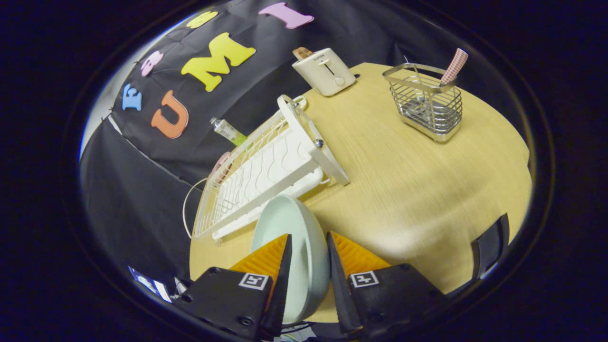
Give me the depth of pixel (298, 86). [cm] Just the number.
63.3
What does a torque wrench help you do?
It helps you tighten a bolt or nut to a specific torque.
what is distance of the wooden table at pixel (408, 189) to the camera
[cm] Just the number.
14.1
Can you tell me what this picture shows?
A gripper reaches toward a pale green dish on a light wooden table that also holds a white rack, a toaster and a wire basket, with colorful letters on a dark cloth behind.
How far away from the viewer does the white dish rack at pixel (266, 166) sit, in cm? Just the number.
36.9
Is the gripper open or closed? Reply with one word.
Open
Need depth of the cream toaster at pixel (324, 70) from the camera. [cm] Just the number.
32.0
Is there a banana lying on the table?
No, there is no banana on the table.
